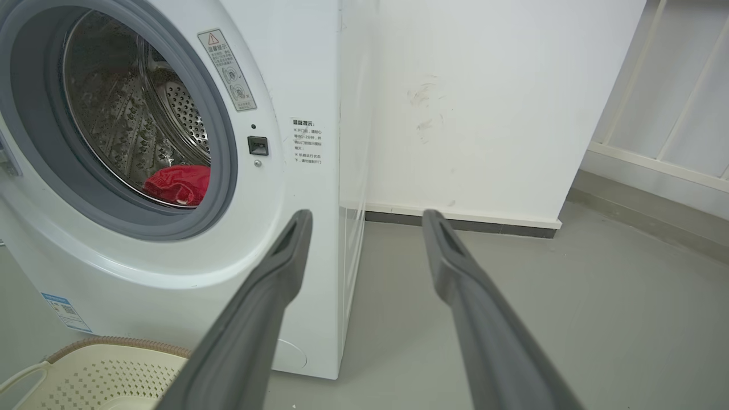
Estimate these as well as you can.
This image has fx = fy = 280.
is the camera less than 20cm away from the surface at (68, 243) nope
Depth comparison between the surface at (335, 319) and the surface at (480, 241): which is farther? The surface at (480, 241) lies farther out.
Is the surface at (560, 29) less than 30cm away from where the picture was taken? nope
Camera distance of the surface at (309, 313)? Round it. I'd say 44cm.
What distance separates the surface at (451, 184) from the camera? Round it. Maybe 95cm.
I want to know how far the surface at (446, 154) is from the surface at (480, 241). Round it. I get 34cm.
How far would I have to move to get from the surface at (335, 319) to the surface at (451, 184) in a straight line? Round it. About 66cm apart.
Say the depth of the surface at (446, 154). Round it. Around 91cm.
